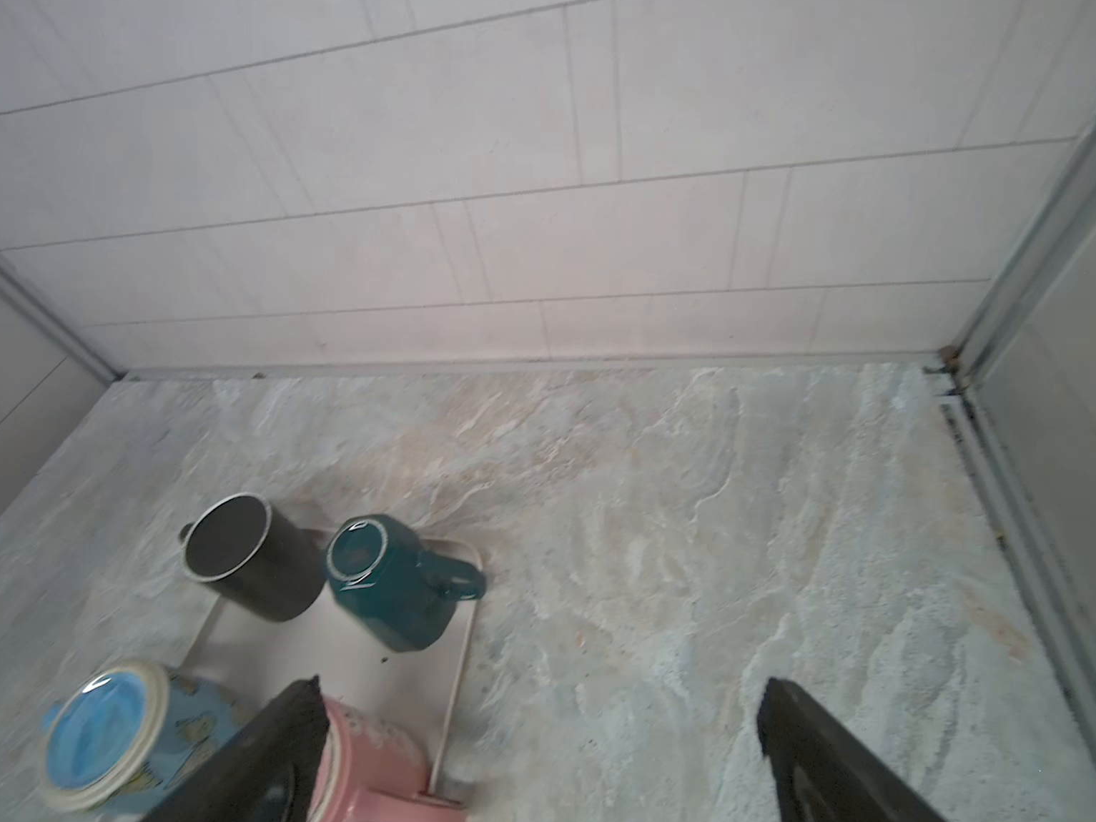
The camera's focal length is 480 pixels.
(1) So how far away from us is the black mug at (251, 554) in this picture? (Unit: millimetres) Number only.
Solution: 403
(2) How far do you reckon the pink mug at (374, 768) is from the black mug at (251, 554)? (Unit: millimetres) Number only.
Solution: 200
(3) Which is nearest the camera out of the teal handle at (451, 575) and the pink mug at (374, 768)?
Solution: pink mug
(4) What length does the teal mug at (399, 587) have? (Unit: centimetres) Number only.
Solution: 12
